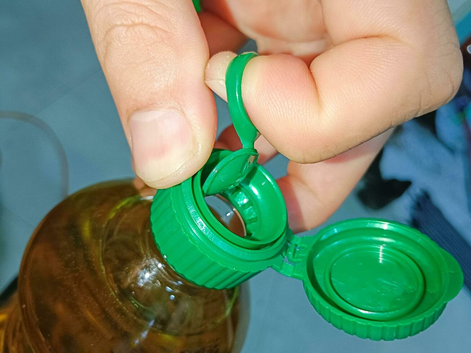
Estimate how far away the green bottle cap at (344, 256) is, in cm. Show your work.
Edge pixels: (230, 61), (458, 294)
Physical span: about 7.0 cm
Span in pixels = sqrt((458 - 230)^2 + (294 - 61)^2) = 326 px
Focal length: about 480 px
Distance from the camera = focal length * physical span / span in pixels = 480 * 7.0 / 326 = 10.3 cm
